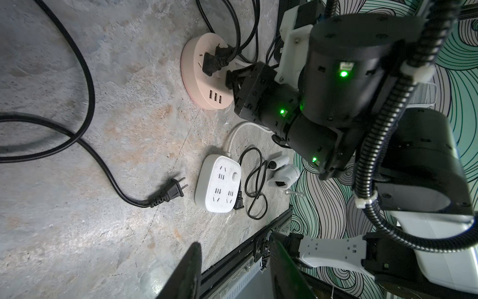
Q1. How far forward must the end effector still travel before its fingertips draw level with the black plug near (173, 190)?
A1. 13.2 cm

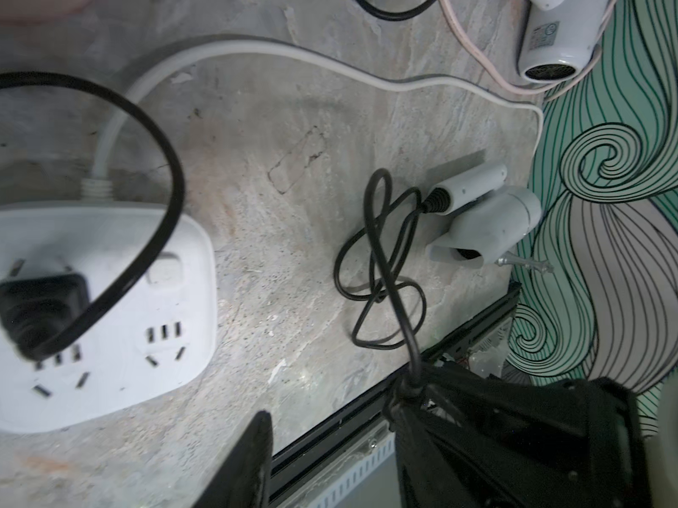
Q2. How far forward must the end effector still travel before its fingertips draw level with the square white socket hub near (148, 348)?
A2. 5.1 cm

